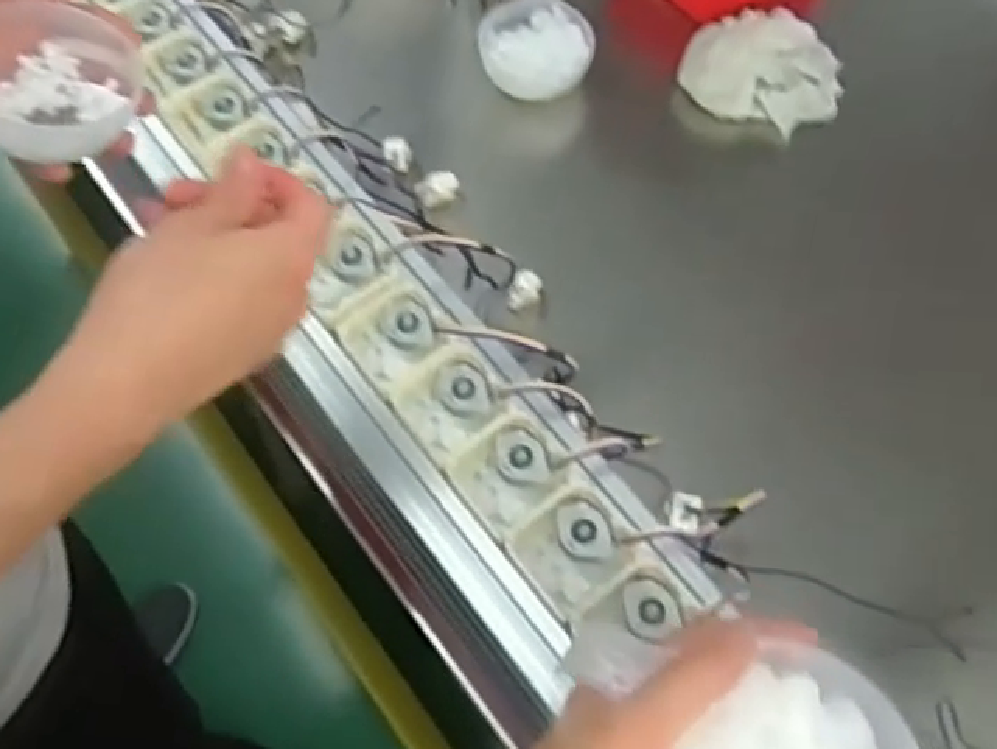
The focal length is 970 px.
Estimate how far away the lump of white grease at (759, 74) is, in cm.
85.0
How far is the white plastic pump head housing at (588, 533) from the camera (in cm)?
49.5
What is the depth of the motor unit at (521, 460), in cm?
51.7
